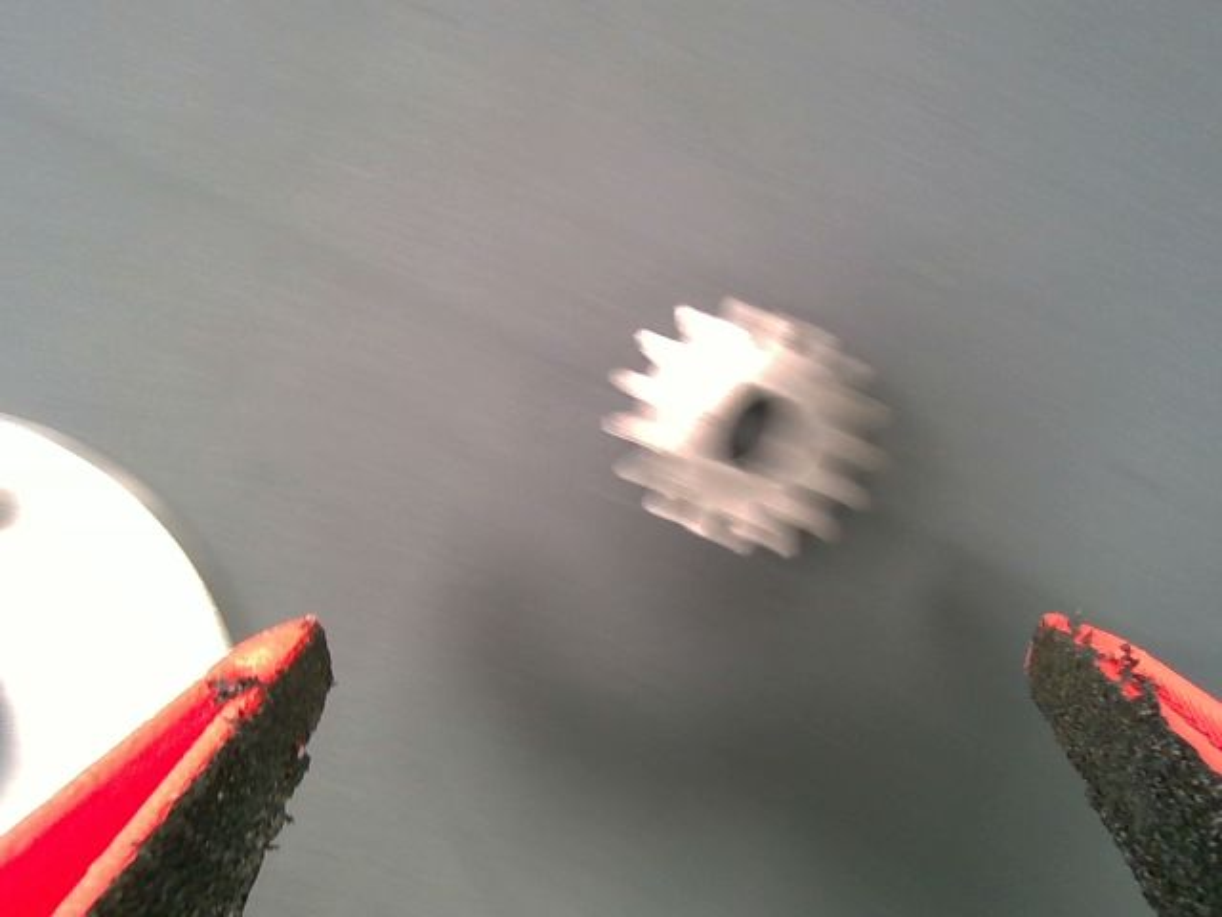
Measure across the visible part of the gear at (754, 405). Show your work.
True size ~ 4.2 cm
Edges: (697, 534), (793, 319)
Apparent size = sqrt((793 - 697)**2 + (534 - 319)**2) = 235 px
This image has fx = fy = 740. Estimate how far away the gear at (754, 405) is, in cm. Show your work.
Depth = focal length * true size / apparent size = 740 * 4.2 / 235 = 13.2 cm
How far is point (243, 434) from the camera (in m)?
0.16
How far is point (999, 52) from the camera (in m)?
0.14
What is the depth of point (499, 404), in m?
0.15
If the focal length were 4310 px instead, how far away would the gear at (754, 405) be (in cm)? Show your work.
Depth = focal length * true size / apparent size = 4310 * 4.2 / 235 = 77.0 cm
